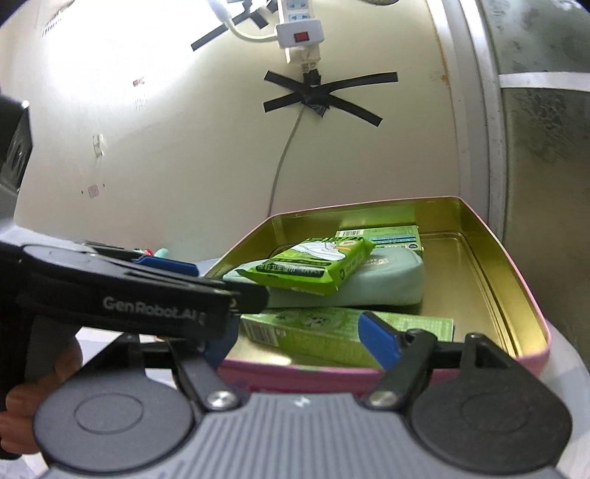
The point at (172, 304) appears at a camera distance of 8.9 centimeters.
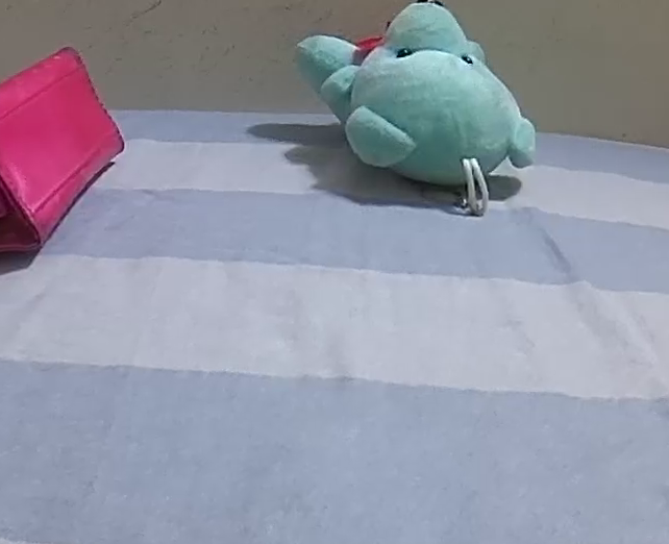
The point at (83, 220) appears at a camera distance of 28.6 centimeters.
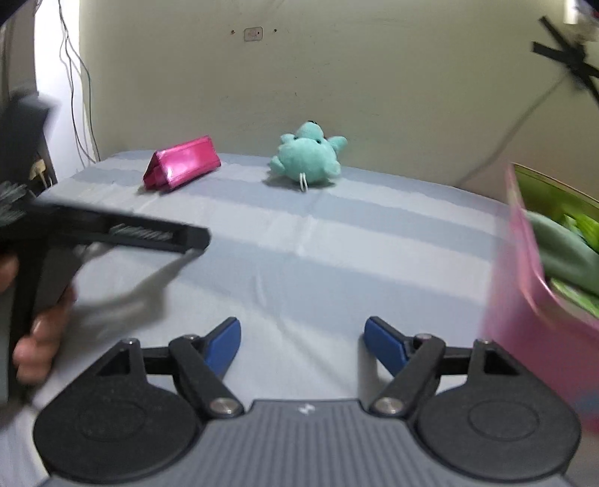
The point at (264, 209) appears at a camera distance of 30.3 centimeters.
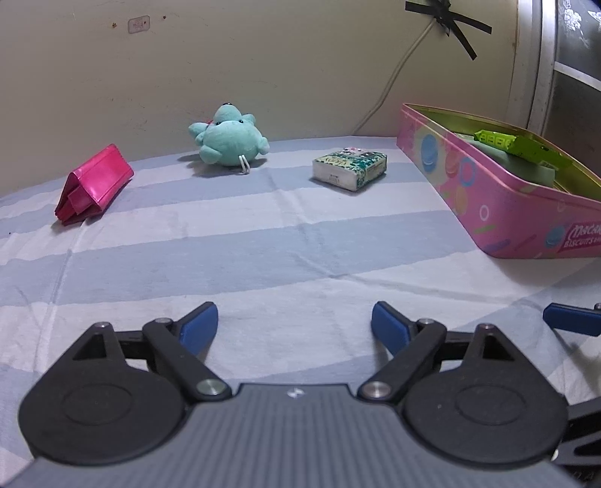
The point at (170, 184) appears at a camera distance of 29.7 centimeters.
